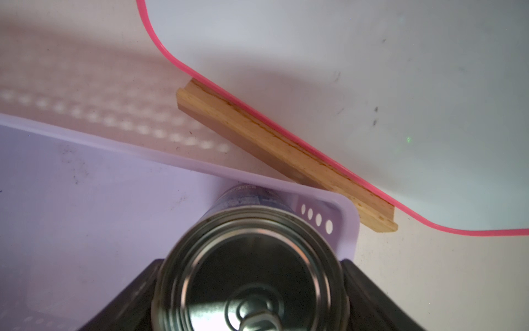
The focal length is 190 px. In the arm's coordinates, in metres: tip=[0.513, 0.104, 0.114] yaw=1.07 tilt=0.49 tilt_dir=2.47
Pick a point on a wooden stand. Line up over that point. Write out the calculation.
Wooden stand: at (285, 160)
Going straight down, the gripper lands at: (256, 270)
Offset right in the image ≈ 0.024 m
Offset up in the image ≈ 0.054 m
Image right, in the arm's axes = (cos(yaw), sin(yaw)) = (cos(1.07), sin(1.07)) = (0.480, 0.877)
Image up, in the arm's axes = (-sin(yaw), cos(yaw)) = (-0.877, 0.480)
Move = offset right * image right + offset up * image up = 0.024 * (0.480, 0.877) + 0.054 * (-0.877, 0.480) = (-0.036, 0.047) m
Target = tip + move = (0.513, 0.104) + (-0.036, 0.047) = (0.477, 0.151) m
Distance to move = sqrt((-0.036)^2 + 0.047^2) = 0.059 m
Lined up to begin with (within 0.02 m)? 0.059 >= 0.02, so no
